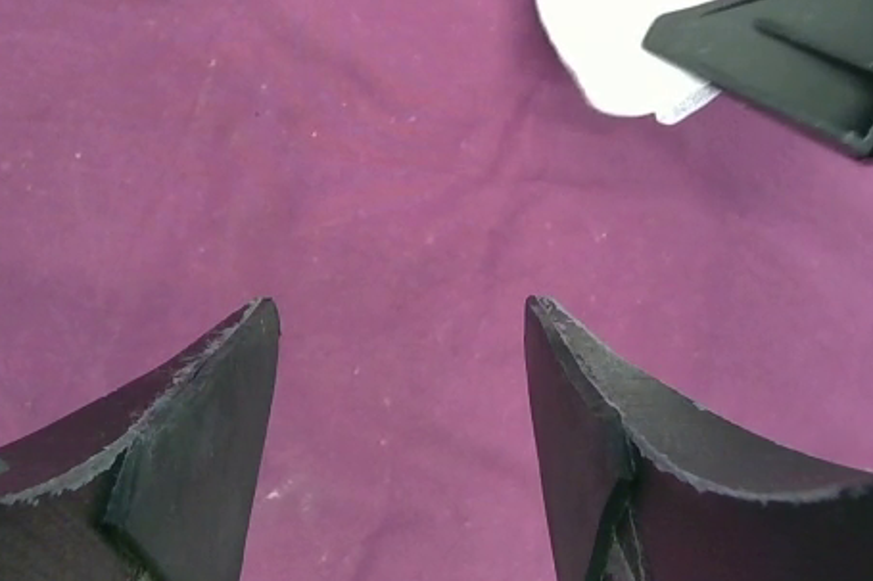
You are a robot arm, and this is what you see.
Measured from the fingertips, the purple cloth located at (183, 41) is 140 millimetres away.
